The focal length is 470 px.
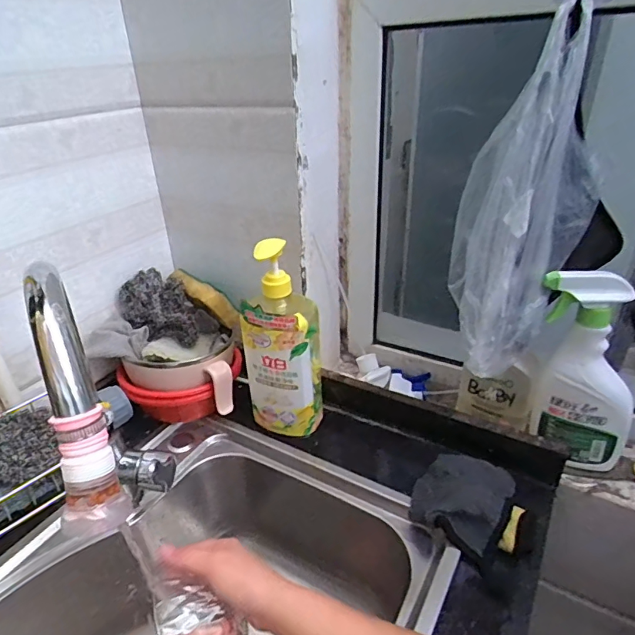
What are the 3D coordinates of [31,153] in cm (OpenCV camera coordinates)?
(-33.0, -18.9, 53.3)

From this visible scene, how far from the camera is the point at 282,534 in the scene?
0.649 meters

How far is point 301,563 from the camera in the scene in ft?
2.128

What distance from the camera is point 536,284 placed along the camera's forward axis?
519mm

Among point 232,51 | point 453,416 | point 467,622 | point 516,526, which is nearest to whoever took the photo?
point 467,622

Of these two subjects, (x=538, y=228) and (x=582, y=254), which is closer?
(x=538, y=228)

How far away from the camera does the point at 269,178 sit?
1.941 feet

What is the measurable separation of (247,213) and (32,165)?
0.843 ft

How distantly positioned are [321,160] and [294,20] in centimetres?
16.0

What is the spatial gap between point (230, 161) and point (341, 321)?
301mm

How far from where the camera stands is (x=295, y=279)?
2.106ft

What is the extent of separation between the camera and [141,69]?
2.006ft

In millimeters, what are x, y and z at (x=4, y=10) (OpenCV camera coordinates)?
(-322, -314, 478)

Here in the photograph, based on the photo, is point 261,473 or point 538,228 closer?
point 538,228

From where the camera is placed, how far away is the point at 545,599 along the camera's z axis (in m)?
0.680

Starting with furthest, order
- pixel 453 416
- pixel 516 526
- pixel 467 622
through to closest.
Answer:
pixel 453 416
pixel 516 526
pixel 467 622

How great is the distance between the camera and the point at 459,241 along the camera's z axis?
56.0 centimetres

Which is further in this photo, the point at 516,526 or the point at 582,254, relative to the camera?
the point at 582,254

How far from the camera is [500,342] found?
0.520 metres

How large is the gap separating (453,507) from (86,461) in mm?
378

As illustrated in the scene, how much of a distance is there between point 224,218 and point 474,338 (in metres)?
0.365

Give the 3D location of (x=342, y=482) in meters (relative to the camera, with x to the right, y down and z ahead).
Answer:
(0.030, 0.202, 0.569)

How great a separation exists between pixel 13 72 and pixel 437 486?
2.139ft
